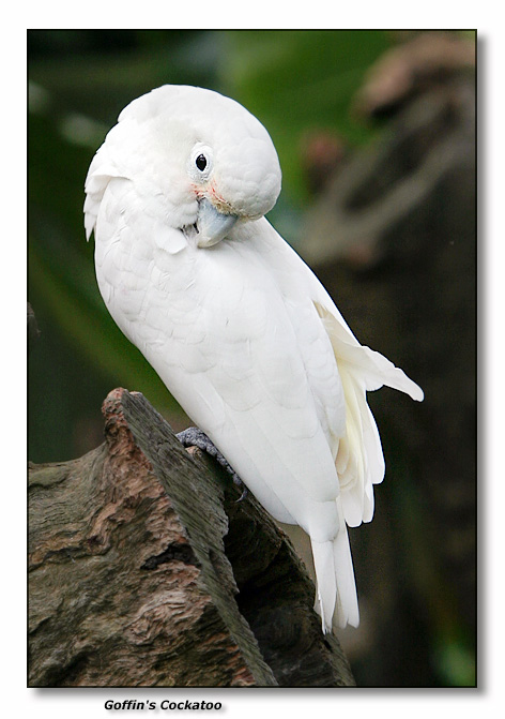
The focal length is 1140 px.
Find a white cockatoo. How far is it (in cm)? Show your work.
Pixel: (239, 317)
Endpoints: (136, 103), (354, 622)
Apparent size = √((354 − 136)² + (622 − 103)²) = 563 px
Real size ≈ 28.0 cm
Distance = focal length × real size / apparent size = 1140 × 28.0 / 563 = 56.7 cm
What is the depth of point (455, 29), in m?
0.632
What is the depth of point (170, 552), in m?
0.508
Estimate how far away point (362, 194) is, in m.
0.800
